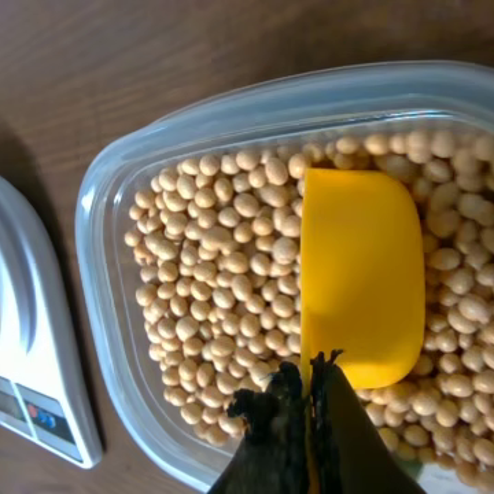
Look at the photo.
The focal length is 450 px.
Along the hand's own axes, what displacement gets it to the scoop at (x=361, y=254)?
0.016 meters right, 0.023 meters up and 0.028 meters forward
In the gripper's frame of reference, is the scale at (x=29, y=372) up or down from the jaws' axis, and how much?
0.147 meters down
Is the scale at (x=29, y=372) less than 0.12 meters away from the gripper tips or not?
No
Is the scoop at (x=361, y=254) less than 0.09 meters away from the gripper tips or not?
Yes
